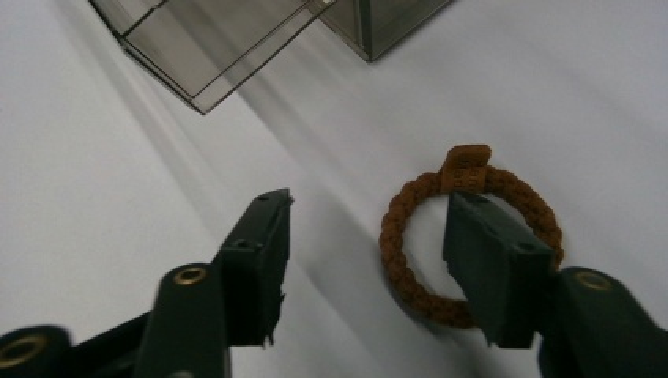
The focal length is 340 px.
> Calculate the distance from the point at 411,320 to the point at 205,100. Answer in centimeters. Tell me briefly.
A string stretched from the point at 411,320 to the point at 205,100 would measure 9.0 cm.
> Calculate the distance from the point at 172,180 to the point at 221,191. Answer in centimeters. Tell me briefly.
A string stretched from the point at 172,180 to the point at 221,191 would measure 2.2 cm.
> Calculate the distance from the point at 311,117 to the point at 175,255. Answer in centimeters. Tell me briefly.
A string stretched from the point at 311,117 to the point at 175,255 would measure 7.2 cm.
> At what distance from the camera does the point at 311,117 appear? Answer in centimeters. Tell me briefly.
Relative to the camera, the point at 311,117 sits at a depth of 13.2 cm.
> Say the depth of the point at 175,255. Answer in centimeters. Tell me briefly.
The point at 175,255 is at a depth of 12.4 cm.
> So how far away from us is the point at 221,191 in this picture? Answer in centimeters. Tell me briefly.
In this image, the depth of the point at 221,191 is roughly 12.9 cm.
